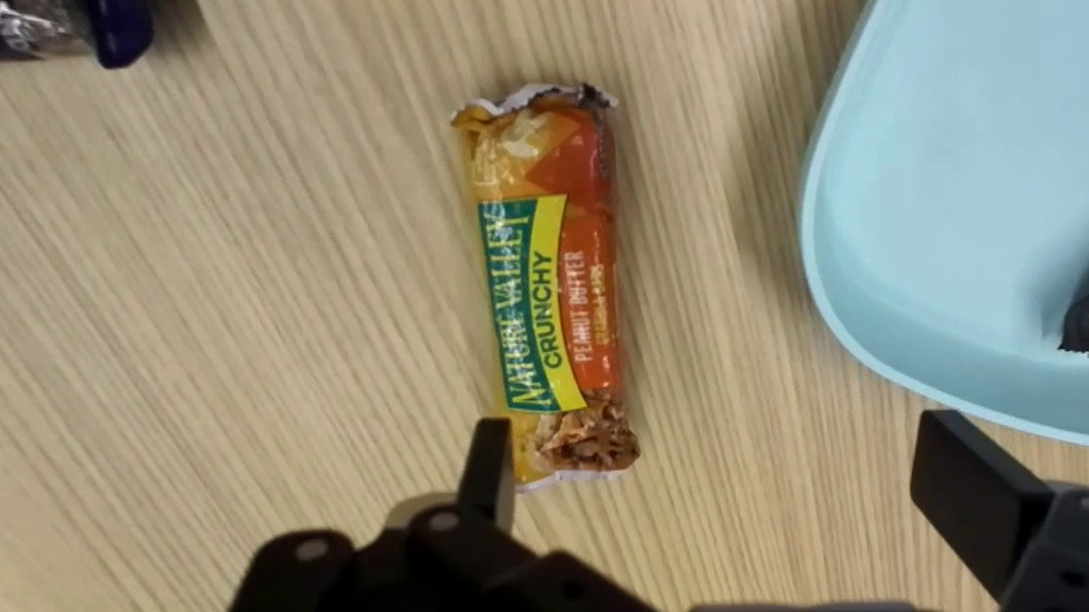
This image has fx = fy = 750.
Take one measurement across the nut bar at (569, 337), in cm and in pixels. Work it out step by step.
Physical span ≈ 12.0 cm
Edges: (529, 85), (592, 476)
Span in the image = √((592 − 529)² + (476 − 85)²) = 396 px
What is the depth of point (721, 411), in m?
0.263
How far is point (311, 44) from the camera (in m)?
0.205
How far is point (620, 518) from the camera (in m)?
0.280
